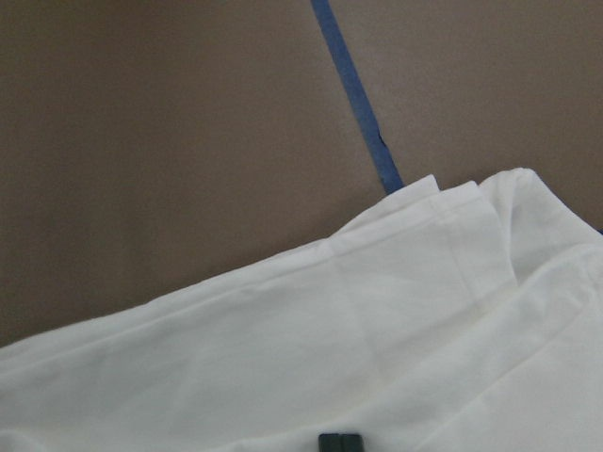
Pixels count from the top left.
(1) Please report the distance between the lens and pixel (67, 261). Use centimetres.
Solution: 21.8 cm.
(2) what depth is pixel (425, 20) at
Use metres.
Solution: 0.253 m.
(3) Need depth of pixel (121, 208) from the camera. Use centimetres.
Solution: 22.5 cm.
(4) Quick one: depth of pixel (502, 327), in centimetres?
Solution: 18.5 cm.
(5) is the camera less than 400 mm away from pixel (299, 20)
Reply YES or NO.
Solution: YES.
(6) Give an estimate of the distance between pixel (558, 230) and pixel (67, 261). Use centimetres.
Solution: 23.9 cm.
